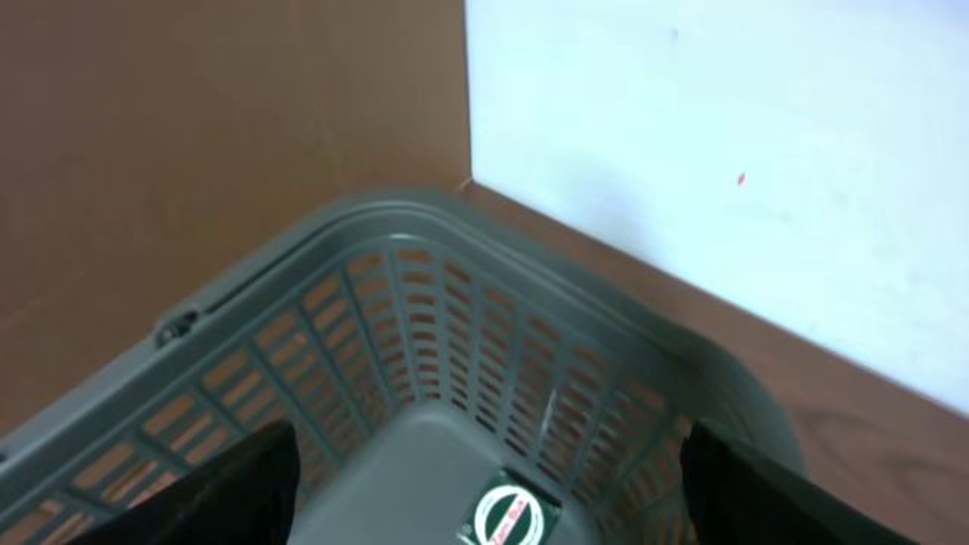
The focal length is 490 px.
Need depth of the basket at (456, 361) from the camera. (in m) 0.421m
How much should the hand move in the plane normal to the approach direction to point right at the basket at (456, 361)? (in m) 0.027m to the left, then 0.180m down
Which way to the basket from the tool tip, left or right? left
